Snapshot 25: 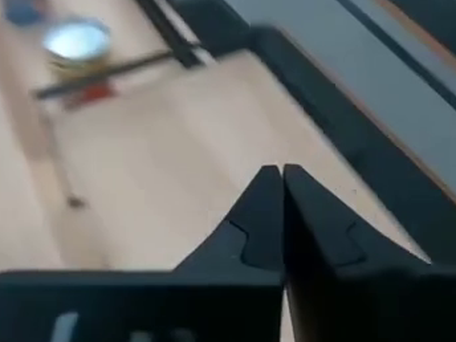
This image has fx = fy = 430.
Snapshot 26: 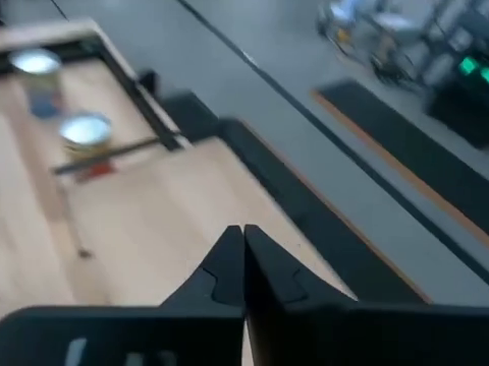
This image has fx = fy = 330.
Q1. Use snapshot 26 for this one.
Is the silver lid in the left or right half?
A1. Left.

